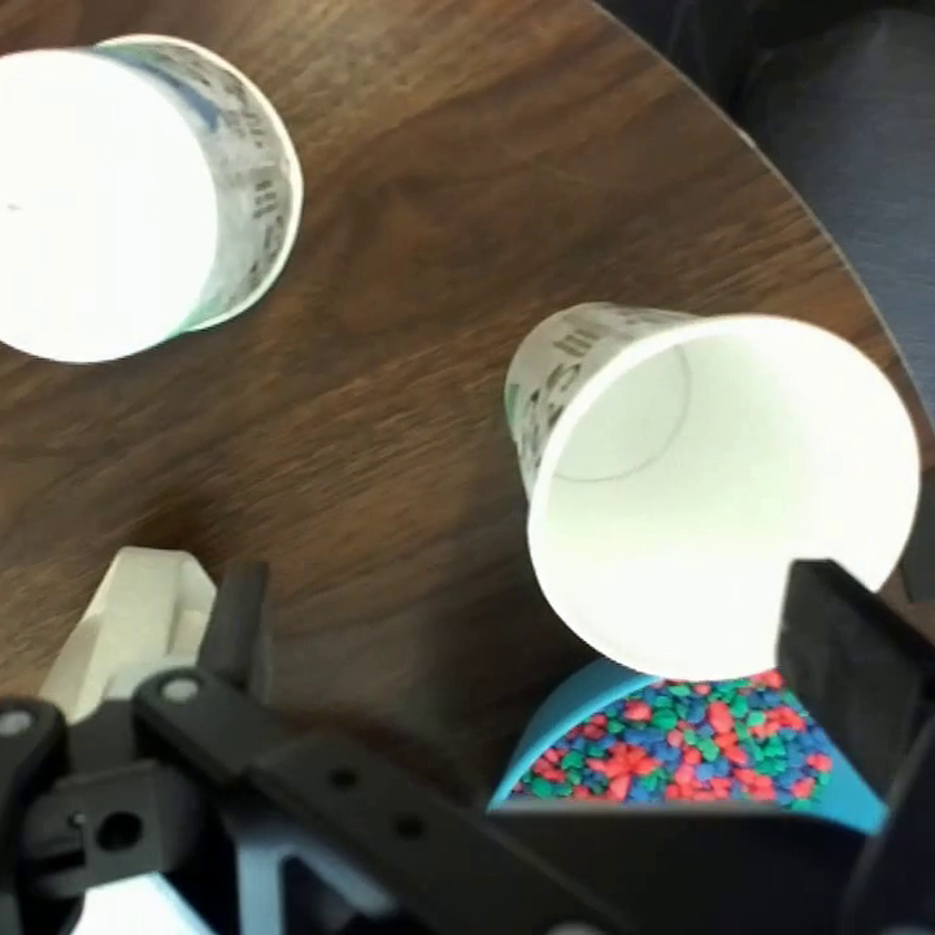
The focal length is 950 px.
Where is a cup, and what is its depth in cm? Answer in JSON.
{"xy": [712, 430], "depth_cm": 30.5}
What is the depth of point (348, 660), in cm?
35.6
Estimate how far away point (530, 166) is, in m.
0.30
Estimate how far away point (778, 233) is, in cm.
31.1
